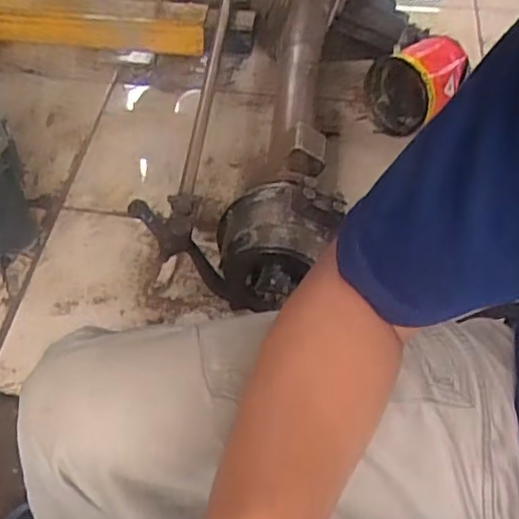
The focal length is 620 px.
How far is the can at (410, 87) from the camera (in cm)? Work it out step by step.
Edges: (367, 110), (469, 61)
True size ~ 22.6 cm
Apparent size = sqrt((469 - 367)**2 + (110 - 61)**2) = 113 px
Depth = focal length * true size / apparent size = 620 * 22.6 / 113 = 124.0 cm
